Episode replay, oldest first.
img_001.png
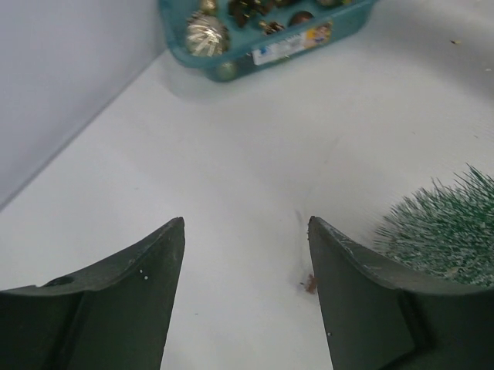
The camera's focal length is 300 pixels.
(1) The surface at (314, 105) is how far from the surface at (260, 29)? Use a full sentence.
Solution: The distance from the surface at (260, 29) to the surface at (314, 105) is 19.6 centimetres.
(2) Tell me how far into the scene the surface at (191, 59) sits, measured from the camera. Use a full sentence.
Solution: The distance between the camera and the surface at (191, 59) comes out to 46.2 centimetres.
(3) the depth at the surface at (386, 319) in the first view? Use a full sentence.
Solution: Judging by eye, the surface at (386, 319) in the first view is 6.6 centimetres from the camera.
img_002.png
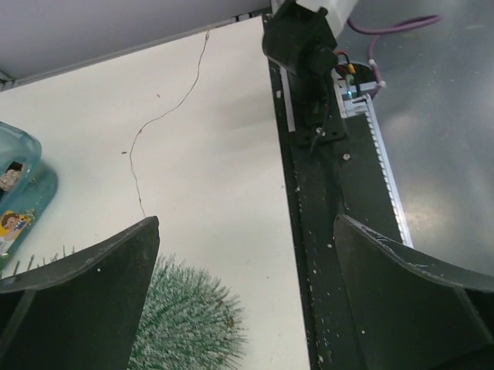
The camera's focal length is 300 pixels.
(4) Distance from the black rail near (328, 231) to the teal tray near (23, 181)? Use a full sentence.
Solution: Measured point to point, the teal tray near (23, 181) and the black rail near (328, 231) are 47.7 centimetres apart.
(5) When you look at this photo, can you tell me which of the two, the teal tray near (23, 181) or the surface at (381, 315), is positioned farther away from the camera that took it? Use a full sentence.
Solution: Comparing how far the teal tray near (23, 181) and the surface at (381, 315) are from the camera, the farther is the teal tray near (23, 181).
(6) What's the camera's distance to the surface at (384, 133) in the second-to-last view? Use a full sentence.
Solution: The distance from the camera to the surface at (384, 133) in the second-to-last view is 43.8 centimetres.
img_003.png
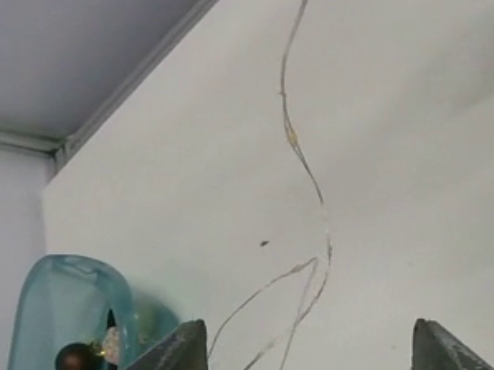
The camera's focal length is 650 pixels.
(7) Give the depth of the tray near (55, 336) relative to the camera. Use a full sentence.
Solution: Along the camera's viewing axis, the tray near (55, 336) is 75.4 centimetres out.
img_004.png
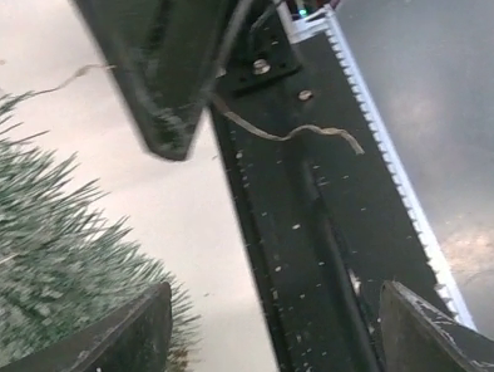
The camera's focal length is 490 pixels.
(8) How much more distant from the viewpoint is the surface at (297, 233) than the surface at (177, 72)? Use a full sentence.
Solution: Relative to the surface at (177, 72), the surface at (297, 233) is further back by 22.2 centimetres.
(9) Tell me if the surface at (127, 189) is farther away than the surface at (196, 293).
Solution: yes
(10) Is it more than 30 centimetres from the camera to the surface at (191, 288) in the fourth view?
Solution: yes
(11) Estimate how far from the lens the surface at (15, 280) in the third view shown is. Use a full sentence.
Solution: The camera sees the surface at (15, 280) in the third view shown at a depth of 88.6 centimetres.
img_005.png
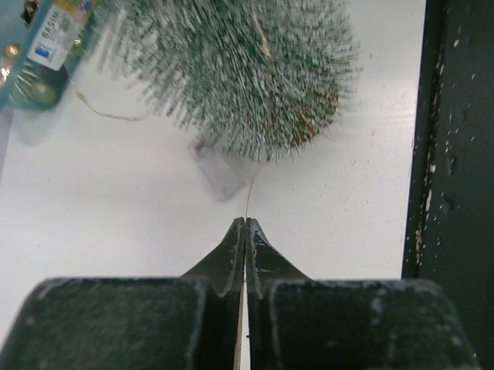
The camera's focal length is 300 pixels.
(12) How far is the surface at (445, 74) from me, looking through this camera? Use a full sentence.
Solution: The distance between the lens and the surface at (445, 74) is 22.7 centimetres.
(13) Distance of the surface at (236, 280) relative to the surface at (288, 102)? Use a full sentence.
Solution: A string stretched from the surface at (288, 102) to the surface at (236, 280) would measure 15.5 centimetres.
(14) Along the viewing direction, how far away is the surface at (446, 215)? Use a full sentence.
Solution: The depth of the surface at (446, 215) is 21.6 centimetres.
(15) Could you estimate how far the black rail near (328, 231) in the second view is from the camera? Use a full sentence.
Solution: From the lens, the black rail near (328, 231) in the second view is about 39.6 centimetres away.
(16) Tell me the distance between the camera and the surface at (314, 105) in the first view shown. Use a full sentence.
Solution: From the lens, the surface at (314, 105) in the first view shown is about 47.7 centimetres away.
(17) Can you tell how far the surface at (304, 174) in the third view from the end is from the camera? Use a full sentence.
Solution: The surface at (304, 174) in the third view from the end appears at a camera distance of 54.1 centimetres.
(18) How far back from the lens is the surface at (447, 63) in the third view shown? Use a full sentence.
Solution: Measured from the camera, the surface at (447, 63) in the third view shown is 45.0 centimetres away.
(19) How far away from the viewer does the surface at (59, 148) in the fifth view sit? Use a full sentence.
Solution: Looking through the camera, the surface at (59, 148) in the fifth view is about 49.2 centimetres away.
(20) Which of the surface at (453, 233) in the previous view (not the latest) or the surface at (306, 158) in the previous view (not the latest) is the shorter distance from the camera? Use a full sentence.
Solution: In the depth comparison of the surface at (453, 233) in the previous view (not the latest) and the surface at (306, 158) in the previous view (not the latest), the closer one is the surface at (453, 233) in the previous view (not the latest).
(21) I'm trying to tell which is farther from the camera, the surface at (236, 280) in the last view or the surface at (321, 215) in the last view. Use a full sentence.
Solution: Between the surface at (236, 280) in the last view and the surface at (321, 215) in the last view, the object deeper in the scene is the surface at (321, 215) in the last view.
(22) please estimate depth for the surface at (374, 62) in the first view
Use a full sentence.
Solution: The distance between the lens and the surface at (374, 62) in the first view is 48.1 centimetres.
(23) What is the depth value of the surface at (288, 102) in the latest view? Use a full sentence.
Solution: The estimated depth of the surface at (288, 102) in the latest view from the camera is 20.4 centimetres.
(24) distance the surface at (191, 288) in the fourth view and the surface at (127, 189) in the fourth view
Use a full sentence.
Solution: The surface at (127, 189) in the fourth view lies at a distance from the surface at (191, 288) in the fourth view of about 12.4 centimetres.
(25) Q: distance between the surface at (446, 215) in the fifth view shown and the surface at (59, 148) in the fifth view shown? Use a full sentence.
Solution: The surface at (446, 215) in the fifth view shown and the surface at (59, 148) in the fifth view shown sit about 54.0 centimetres from each other.
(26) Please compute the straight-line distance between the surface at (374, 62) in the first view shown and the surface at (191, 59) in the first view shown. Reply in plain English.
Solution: Straight-line distance, the surface at (374, 62) in the first view shown to the surface at (191, 59) in the first view shown: 29.2 centimetres.
